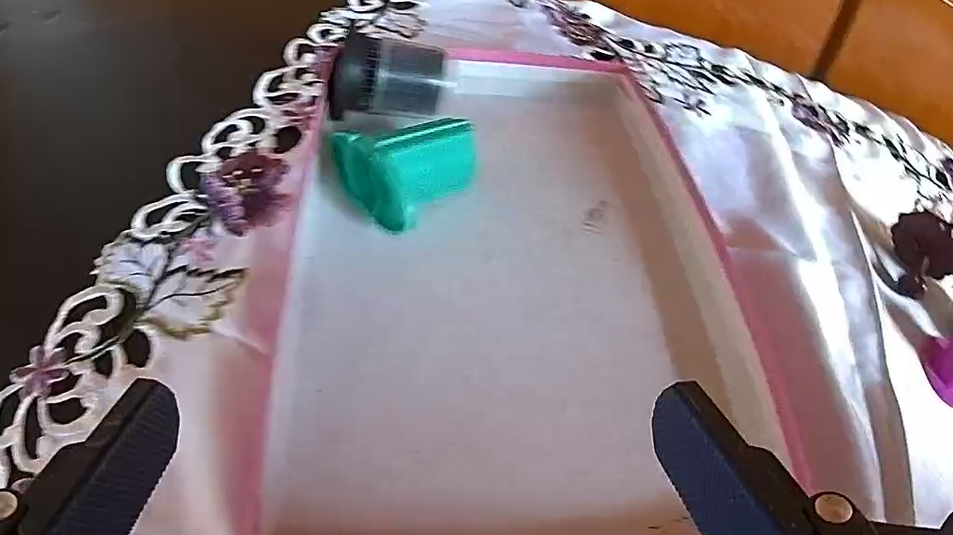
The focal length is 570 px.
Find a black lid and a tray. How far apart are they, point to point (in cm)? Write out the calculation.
Black lid: pixel (354, 76), depth ≈ 29.3 cm
Tray: pixel (467, 373), depth ≈ 21.6 cm
Offset across the image ≈ 14.4 cm
Depth offset = 29.3 - 21.6 = 7.7 cm
Distance = √(offset across the image² + depth offset²) = √(14.4² + 7.7²) = 16.3 cm
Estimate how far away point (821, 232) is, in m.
0.300
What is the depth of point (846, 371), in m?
0.224
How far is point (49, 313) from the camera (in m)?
0.220
